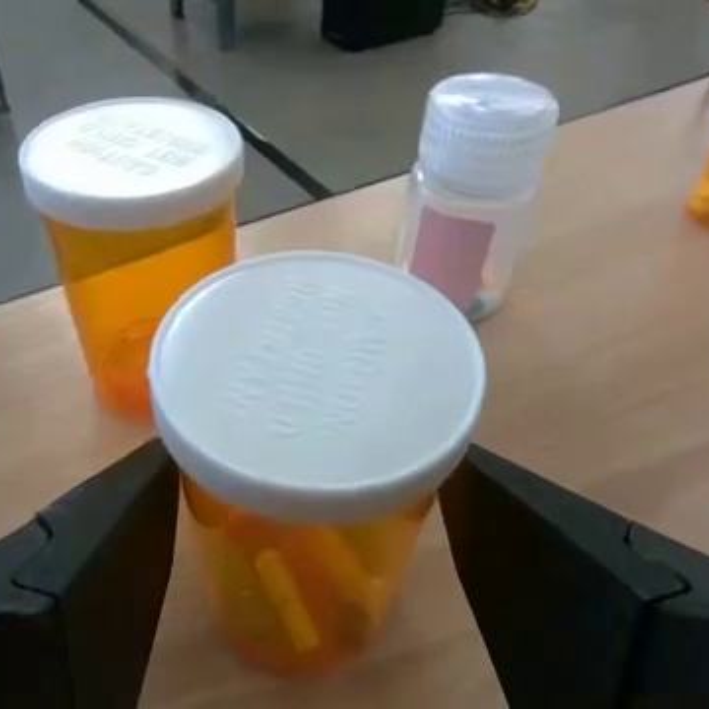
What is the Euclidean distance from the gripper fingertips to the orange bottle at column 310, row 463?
3.3 cm.
